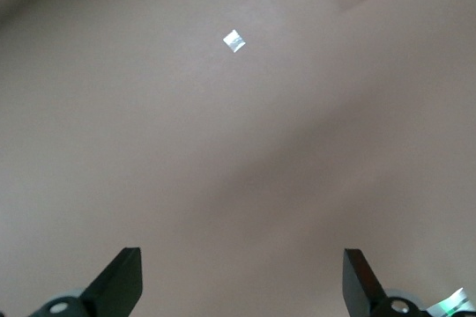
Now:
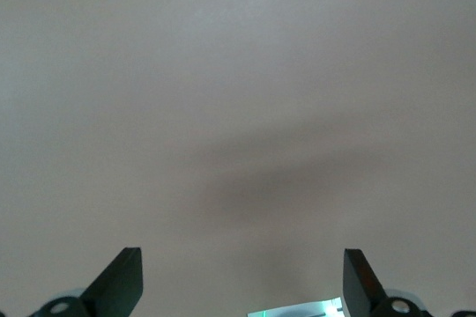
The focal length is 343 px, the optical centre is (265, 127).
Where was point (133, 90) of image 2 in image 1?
[194, 170]
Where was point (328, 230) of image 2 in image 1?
[423, 229]
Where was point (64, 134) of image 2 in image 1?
[143, 236]
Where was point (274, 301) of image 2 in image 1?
out of view
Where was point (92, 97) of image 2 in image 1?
[157, 191]
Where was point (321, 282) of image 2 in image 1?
[435, 282]
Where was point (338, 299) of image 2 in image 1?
[459, 293]
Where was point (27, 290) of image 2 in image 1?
out of view
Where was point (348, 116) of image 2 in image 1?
[403, 116]
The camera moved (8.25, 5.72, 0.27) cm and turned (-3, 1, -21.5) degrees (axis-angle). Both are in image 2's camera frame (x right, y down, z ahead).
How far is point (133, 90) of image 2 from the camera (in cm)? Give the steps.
In image 1: (194, 170)
Lens distortion: small
Corrected for the turn = (194, 170) rotated by (3, -1, 21.5) degrees = (181, 122)
Disparity in x = 181 - 133 = 48 px
Pixels from centre = 181 - 265 = -84 px
Depth = (focal length * move right - pixels from centre * move ahead) / disparity = (343 * 8.25 - (-84) * 0.27) / 48 = (2829.75 - (-22.68)) / 48 = 2852.43 / 48 = 59.4 cm
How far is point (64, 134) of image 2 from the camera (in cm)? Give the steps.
In image 1: (143, 236)
Lens distortion: small
Corrected for the turn = (143, 236) rotated by (3, -1, 21.5) degrees = (110, 165)
Disparity in x = 110 - 64 = 46 px
Pixels from centre = 110 - 265 = -155 px
Depth = (focal length * move right - pixels from centre * move ahead) / disparity = (343 * 8.25 - (-155) * 0.27) / 46 = (2829.75 - (-41.85)) / 46 = 2871.6 / 46 = 62.4 cm
